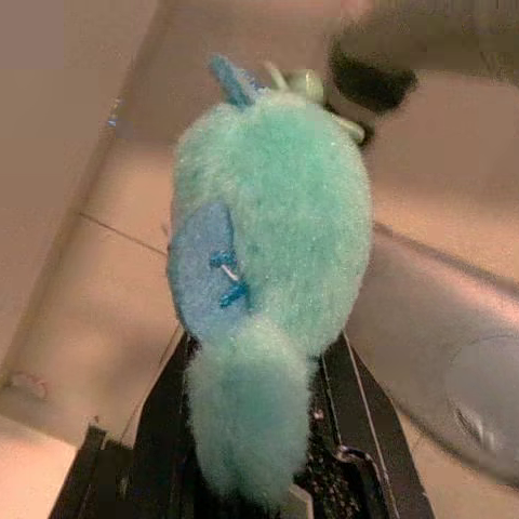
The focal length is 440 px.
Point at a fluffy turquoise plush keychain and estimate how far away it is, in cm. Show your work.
Position in the image: (270, 245)
Opposite edges: (169, 276), (357, 290)
Size in pixels = sqrt((357 - 169)^2 + (290 - 276)^2) = 189 px
Physical size: about 3.2 cm
Depth = focal length * physical size / size in pixels = 440 * 3.2 / 189 = 7.4 cm
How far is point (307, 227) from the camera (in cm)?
7.0
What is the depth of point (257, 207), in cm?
7.0
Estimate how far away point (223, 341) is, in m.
0.06
